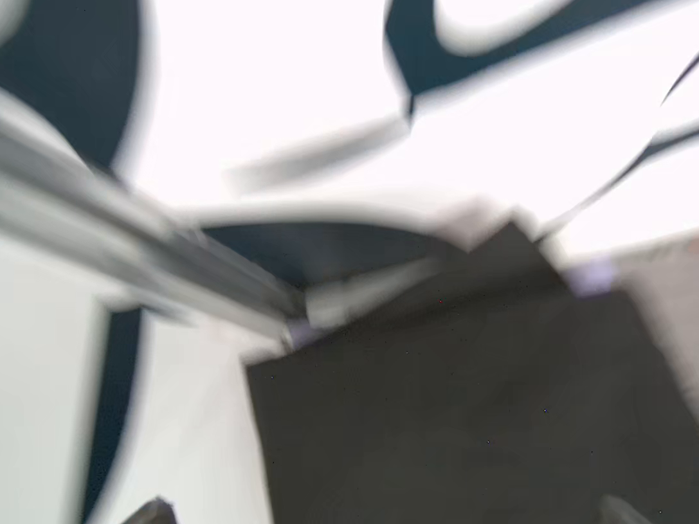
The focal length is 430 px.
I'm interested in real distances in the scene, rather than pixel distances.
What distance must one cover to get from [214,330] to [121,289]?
73mm

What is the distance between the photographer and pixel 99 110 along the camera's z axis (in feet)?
0.568

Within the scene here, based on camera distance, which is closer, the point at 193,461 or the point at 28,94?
the point at 28,94

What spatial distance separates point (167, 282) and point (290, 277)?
0.083m

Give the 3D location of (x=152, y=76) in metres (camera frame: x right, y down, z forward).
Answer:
(-0.069, -0.061, 0.161)

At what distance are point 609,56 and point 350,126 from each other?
0.340ft

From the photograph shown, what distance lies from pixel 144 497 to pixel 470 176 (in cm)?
23.6

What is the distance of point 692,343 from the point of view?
0.215 m

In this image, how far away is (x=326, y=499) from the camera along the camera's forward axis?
0.582ft

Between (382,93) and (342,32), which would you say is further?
(382,93)

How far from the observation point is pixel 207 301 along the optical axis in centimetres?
27.7

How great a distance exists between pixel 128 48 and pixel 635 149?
0.223 m

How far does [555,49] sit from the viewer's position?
6.32 inches

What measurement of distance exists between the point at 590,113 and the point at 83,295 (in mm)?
257

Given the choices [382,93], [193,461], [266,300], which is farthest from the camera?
[266,300]

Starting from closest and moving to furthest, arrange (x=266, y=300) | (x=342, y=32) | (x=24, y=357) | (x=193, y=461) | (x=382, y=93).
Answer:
(x=342, y=32)
(x=382, y=93)
(x=24, y=357)
(x=193, y=461)
(x=266, y=300)

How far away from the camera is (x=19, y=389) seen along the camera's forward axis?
197 mm

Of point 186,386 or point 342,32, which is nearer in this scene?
point 342,32

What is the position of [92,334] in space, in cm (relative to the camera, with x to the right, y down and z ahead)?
(-13.2, 3.6, 23.1)

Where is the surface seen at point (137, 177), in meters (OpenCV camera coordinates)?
(-0.096, -0.036, 0.206)

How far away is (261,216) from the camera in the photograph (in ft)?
0.787

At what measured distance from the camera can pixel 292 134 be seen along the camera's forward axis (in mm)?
189

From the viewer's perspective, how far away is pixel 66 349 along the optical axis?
0.218 meters
